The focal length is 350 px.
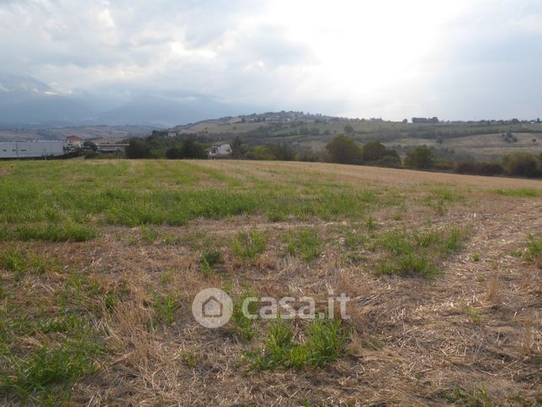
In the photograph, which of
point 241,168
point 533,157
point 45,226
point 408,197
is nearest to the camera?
point 45,226

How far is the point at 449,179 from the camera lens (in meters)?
34.2

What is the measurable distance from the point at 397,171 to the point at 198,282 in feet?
146

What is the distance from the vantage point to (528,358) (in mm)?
3031

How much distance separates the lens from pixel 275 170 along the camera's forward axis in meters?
29.7

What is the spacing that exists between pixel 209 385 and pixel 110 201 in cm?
808

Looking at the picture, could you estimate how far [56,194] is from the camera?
10.9m

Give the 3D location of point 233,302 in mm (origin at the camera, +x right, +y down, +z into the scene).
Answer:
(-432, 1145, 4012)

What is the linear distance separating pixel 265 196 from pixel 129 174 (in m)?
13.1

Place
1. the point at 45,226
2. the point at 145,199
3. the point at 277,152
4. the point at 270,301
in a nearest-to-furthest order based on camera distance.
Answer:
the point at 270,301
the point at 45,226
the point at 145,199
the point at 277,152

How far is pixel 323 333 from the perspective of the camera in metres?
3.29

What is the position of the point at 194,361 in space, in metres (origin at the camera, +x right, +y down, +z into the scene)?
(-0.67, 1.39, 3.05)

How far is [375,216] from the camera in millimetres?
8953

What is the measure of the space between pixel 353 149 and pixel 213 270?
70.3 meters

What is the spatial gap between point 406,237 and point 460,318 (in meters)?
3.06

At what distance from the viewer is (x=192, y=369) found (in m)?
2.98

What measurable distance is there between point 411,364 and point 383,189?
14385 mm

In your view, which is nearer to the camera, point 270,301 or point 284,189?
point 270,301

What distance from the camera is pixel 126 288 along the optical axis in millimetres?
4262

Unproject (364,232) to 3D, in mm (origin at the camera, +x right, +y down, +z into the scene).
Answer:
(1926, 604, 7141)

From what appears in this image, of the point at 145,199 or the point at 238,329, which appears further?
the point at 145,199

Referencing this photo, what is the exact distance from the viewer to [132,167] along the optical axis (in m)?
27.9

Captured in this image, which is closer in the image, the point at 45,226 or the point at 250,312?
the point at 250,312
